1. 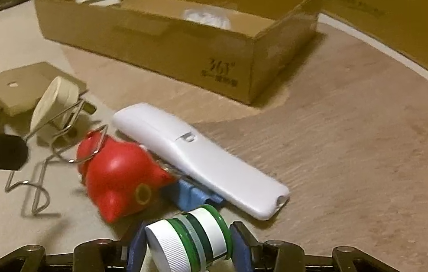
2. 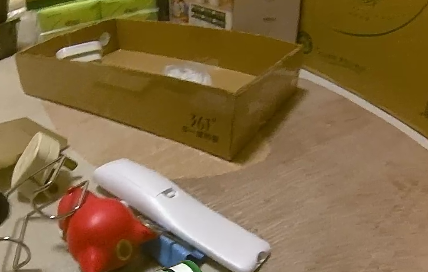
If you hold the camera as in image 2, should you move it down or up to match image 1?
down
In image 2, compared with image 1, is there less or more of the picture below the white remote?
less
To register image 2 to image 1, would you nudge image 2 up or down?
up
